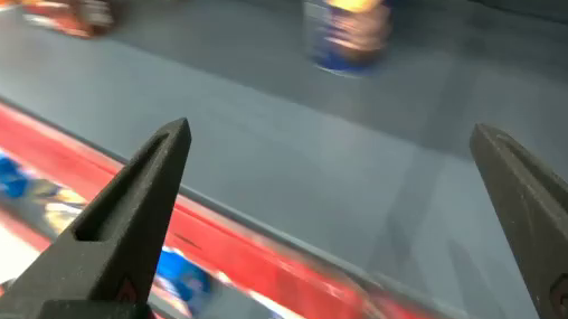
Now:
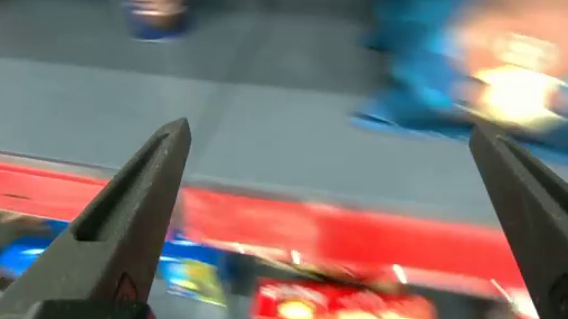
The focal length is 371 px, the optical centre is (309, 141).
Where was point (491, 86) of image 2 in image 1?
out of view
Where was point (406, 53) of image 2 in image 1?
out of view
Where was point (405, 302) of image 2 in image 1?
out of view
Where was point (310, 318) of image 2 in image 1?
out of view
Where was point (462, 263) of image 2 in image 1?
out of view
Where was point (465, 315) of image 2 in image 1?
out of view
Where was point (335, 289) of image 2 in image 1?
out of view
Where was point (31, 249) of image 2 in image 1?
hidden
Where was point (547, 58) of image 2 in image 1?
out of view
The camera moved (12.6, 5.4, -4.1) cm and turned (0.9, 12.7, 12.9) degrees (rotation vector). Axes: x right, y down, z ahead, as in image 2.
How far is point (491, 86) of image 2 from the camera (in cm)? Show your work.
Same point in image 1: out of view, so can't triangulate
Estimated depth ~ 25.0 cm
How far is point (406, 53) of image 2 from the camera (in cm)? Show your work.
Same point in image 1: out of view, so can't triangulate
Estimated depth ~ 27.5 cm
